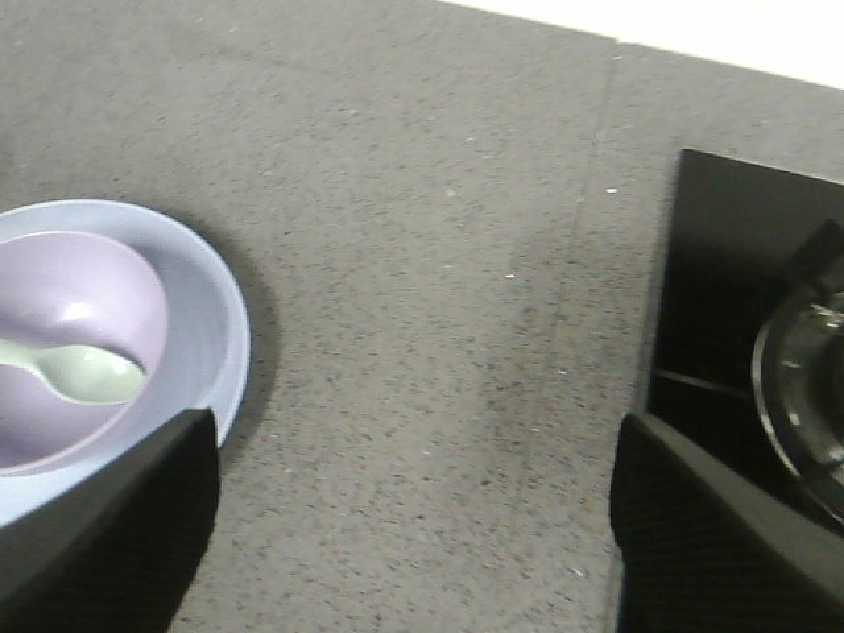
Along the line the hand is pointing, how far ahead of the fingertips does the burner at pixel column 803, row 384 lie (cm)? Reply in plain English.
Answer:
Looking down the gripper's axis, the fingertips are behind the burner at pixel column 803, row 384 by 23.8 cm.
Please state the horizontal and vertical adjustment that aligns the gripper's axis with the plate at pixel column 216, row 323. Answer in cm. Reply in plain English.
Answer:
The in-plane displacement from the gripper axis to the plate at pixel column 216, row 323 amounts to 12.1 cm to the left and 8.4 cm down.
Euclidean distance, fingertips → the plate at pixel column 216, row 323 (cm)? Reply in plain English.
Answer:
The gap between the jaw tips and the plate at pixel column 216, row 323 is about 29.8 cm.
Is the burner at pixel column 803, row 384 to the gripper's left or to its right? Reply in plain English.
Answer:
The side of the gripper that the burner at pixel column 803, row 384 is on is the right.
